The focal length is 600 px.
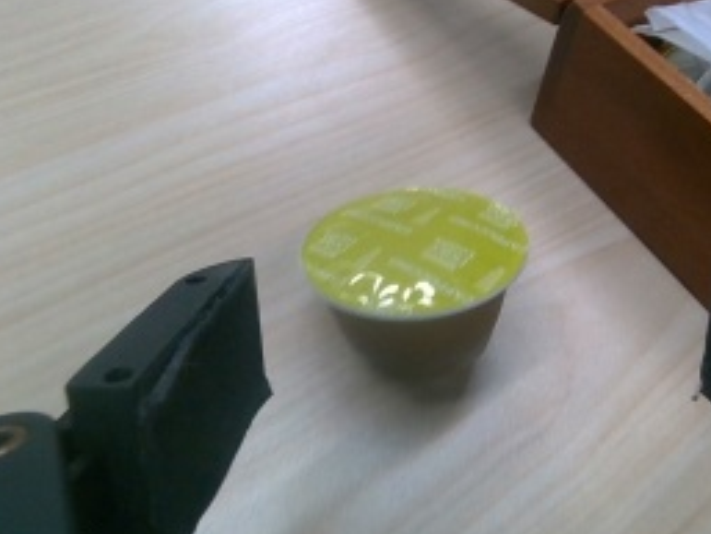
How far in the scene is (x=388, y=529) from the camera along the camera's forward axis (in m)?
0.141

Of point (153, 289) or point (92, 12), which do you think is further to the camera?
point (92, 12)

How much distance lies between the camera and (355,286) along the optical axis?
13.2 centimetres

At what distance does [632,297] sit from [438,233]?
0.235 feet

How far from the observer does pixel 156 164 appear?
19.7 cm

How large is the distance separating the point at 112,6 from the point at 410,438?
7.69 inches

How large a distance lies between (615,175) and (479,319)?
0.260 ft

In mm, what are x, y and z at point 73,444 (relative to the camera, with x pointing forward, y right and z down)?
(70, -31, 19)

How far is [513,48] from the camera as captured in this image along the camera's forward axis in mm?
226

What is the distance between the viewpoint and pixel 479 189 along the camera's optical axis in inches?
7.54

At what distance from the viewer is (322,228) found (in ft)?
0.482

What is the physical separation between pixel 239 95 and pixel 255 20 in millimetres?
40

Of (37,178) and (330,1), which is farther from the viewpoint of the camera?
(330,1)

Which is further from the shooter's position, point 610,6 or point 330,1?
point 330,1

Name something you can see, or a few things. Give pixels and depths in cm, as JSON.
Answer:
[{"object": "yellow-green foil lid", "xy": [416, 255], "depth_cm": 13.5}]

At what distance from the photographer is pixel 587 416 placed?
15.3 centimetres

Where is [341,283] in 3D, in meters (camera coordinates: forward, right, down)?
(0.132, -0.003, 0.004)

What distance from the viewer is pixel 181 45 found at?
22.5 centimetres
